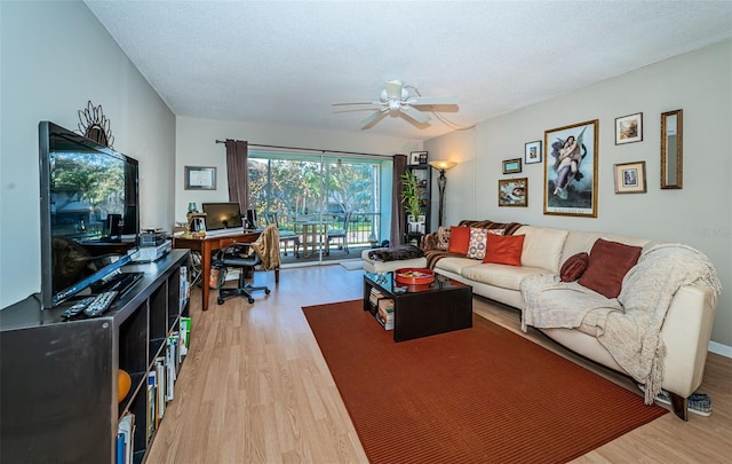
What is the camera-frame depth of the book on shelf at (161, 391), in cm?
156.1
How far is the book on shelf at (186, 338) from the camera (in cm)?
220.5
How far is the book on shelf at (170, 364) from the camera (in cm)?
170.8
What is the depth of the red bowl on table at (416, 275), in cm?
279.7
